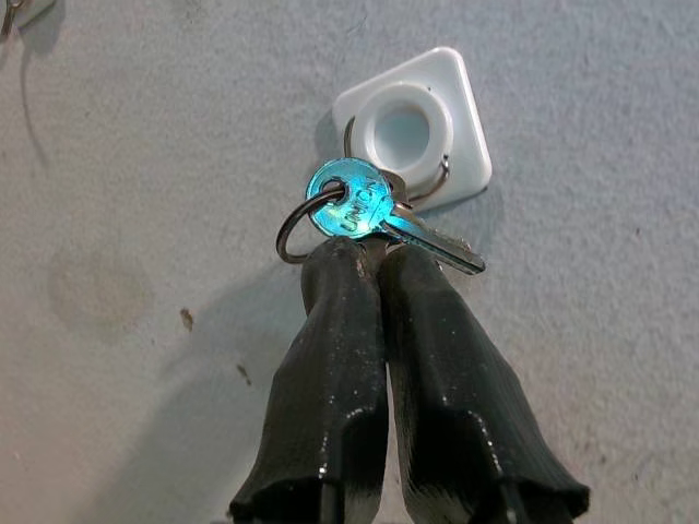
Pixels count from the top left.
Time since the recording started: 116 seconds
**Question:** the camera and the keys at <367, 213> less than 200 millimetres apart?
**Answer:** yes

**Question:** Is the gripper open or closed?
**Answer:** Nearly closed

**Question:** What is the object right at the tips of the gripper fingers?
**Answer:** It is a metal key on a ring, with a shiny blue head.

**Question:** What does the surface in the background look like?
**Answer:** It is a pale grey surface with a few brown specks and a faint round stain.

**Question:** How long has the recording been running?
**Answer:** 116 seconds

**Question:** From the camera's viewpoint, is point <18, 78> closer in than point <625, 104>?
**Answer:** no

